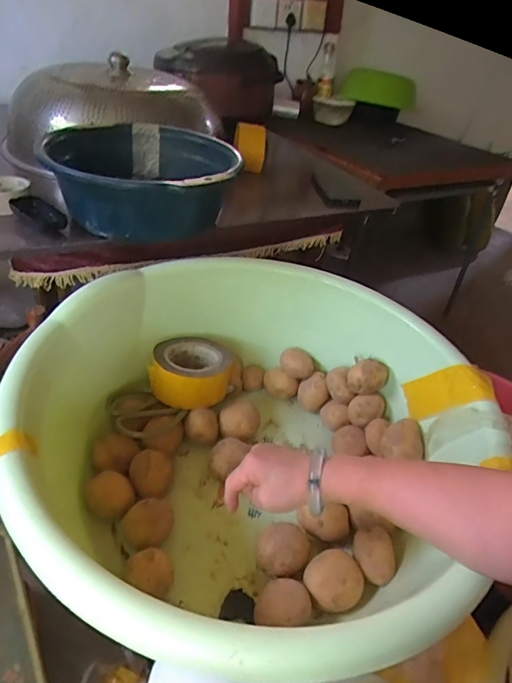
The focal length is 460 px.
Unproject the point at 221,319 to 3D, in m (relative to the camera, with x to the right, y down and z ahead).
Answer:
(-0.062, -0.039, 0.823)

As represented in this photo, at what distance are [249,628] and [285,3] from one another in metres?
2.219

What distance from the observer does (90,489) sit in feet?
1.966

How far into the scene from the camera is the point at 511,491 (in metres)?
0.371

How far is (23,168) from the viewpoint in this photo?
102.0cm

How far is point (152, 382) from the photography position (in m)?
0.706

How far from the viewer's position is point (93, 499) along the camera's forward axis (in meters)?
0.599

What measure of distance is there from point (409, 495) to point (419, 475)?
22 millimetres

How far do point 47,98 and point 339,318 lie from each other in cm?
73.0

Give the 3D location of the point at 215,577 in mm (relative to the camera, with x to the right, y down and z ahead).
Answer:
(-51, 299, 579)

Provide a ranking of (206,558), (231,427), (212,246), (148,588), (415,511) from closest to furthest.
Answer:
(415,511), (148,588), (206,558), (231,427), (212,246)

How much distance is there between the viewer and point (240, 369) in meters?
0.832

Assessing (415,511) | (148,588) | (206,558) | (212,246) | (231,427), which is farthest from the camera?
(212,246)

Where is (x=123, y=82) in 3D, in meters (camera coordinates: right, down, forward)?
(-0.311, -0.607, 1.073)

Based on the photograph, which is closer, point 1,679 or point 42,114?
point 1,679

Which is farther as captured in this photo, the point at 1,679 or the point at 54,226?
the point at 54,226

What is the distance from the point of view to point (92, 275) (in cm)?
82.0

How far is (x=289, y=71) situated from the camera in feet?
6.332

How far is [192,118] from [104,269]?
0.438m

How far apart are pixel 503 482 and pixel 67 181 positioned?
66.1 centimetres

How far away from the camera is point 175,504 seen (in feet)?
2.114

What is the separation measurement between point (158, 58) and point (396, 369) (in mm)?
1174

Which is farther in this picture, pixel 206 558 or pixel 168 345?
pixel 168 345
